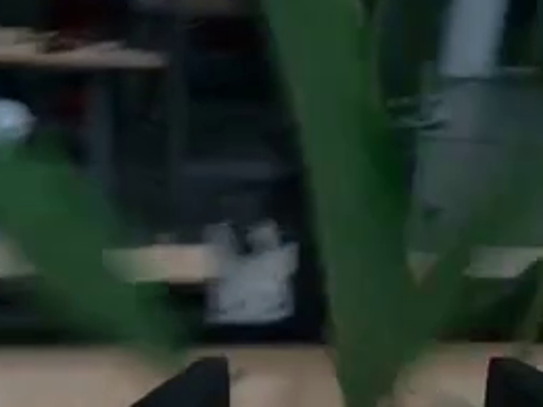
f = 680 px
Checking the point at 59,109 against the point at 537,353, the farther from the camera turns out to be the point at 59,109.
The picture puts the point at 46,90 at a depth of 9.4 ft.
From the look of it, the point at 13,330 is 1.6 ft from the camera.
